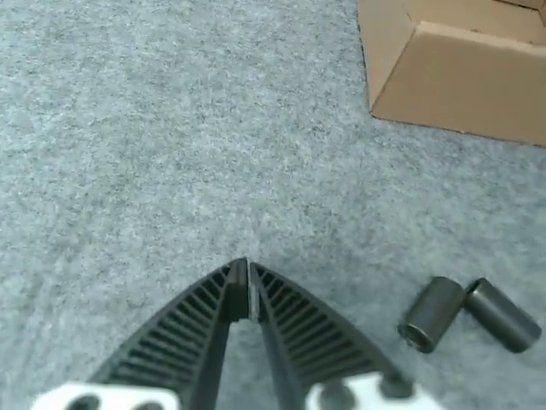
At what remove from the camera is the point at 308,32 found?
11.69 inches

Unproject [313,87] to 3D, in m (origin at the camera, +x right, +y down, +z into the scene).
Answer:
(0.029, -0.081, 0.266)

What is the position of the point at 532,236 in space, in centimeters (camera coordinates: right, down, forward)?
(15.7, 1.9, 23.2)

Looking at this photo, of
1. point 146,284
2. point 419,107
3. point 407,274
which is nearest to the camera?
point 146,284

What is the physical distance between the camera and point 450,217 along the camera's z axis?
0.23 m

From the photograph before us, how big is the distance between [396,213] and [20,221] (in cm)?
19.5

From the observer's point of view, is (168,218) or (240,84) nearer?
(168,218)

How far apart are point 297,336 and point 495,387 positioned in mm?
145

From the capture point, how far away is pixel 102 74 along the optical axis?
0.780 feet

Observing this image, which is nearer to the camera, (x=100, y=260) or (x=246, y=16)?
(x=100, y=260)

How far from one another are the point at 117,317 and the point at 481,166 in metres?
0.23

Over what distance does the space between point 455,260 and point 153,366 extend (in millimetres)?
183

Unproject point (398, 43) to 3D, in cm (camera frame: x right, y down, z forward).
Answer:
(7.3, -9.4, 22.4)

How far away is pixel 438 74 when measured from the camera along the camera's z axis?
0.759 ft

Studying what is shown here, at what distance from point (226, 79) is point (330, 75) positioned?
0.248ft

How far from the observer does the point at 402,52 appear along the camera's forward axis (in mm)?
219

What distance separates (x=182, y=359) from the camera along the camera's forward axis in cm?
8.3

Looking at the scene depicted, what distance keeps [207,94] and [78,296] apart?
141 millimetres

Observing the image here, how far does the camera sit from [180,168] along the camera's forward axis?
0.698 ft

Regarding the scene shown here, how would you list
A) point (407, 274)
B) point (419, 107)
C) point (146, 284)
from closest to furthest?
point (146, 284) < point (407, 274) < point (419, 107)

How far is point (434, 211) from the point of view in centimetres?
22.8

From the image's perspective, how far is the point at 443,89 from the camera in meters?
0.24
